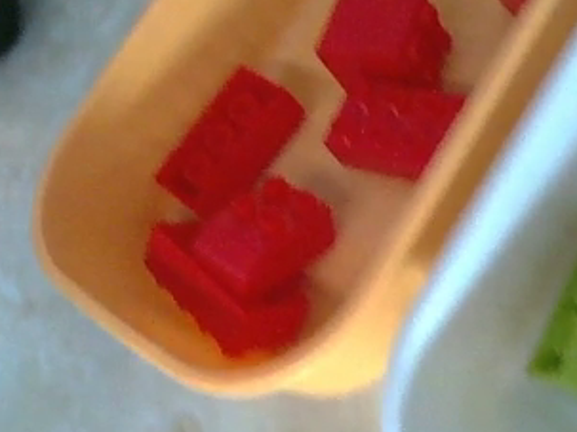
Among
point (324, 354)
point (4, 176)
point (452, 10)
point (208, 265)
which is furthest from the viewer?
point (4, 176)

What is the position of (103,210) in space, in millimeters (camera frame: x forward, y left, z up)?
(319, 75, 2)

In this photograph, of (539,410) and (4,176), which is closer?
(539,410)

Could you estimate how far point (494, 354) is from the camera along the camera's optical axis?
0.760ft

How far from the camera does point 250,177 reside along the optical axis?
1.062 ft

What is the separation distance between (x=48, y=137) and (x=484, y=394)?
0.294m

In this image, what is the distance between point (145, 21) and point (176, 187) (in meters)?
0.068

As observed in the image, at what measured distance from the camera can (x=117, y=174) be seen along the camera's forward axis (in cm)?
32.4

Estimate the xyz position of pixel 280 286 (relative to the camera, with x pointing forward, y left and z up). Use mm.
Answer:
(283, 2, -27)

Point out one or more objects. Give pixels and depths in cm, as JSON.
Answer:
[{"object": "white tray", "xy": [431, 412], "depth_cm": 20.2}]

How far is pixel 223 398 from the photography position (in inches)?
11.85

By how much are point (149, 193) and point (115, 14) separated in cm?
15.9

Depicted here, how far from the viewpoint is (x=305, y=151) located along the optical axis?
0.327m

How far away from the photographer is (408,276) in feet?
0.720

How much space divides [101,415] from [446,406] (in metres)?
0.175

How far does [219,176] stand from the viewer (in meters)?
0.316

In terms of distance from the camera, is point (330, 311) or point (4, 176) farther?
point (4, 176)

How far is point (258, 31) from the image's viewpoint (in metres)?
0.351
